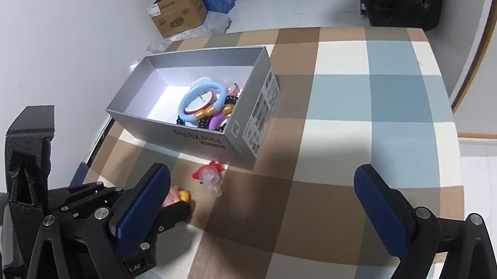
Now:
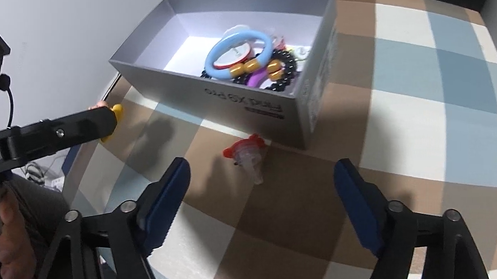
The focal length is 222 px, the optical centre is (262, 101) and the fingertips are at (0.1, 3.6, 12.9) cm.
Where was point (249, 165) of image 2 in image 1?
[210, 183]
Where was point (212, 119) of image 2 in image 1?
[186, 152]
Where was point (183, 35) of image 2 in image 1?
[163, 86]
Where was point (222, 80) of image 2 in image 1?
[190, 122]
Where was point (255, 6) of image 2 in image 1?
[213, 62]
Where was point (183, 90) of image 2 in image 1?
[162, 132]
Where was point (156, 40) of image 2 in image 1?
[141, 91]
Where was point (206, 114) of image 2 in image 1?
[181, 148]
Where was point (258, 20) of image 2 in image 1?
[216, 73]
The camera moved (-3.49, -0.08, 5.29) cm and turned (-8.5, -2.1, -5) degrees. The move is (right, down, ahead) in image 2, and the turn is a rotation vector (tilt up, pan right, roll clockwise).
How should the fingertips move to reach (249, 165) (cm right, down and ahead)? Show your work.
In image 1: (210, 183)
Lens distortion: too large to triangulate
Estimated depth ~ 13.3 cm
Right of the camera ~ -0.8 cm
Down from the camera ~ 4.0 cm
From the fingertips = (right, down, depth) - fingertips = (-0.8, 4.0, 13.3) - (0.1, 3.6, 12.9) = (-0.9, 0.4, 0.4) cm
Between the fingers? yes
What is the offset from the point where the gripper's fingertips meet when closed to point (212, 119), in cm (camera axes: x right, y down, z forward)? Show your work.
In image 1: (186, 152)
Lens distortion: too large to triangulate
Estimated depth ~ 17.0 cm
Right of the camera = (x - centre x) * depth / focal length = (212 - 262) * 17.0 / 222 = -3.8 cm
Down from the camera = (y - centre y) * depth / focal length = (119 - 101) * 17.0 / 222 = 1.4 cm
From the fingertips = (right, down, depth) - fingertips = (-3.8, 1.4, 17.0) - (0.1, 3.6, 12.9) = (-3.9, -2.2, 4.1) cm
Between the fingers? no
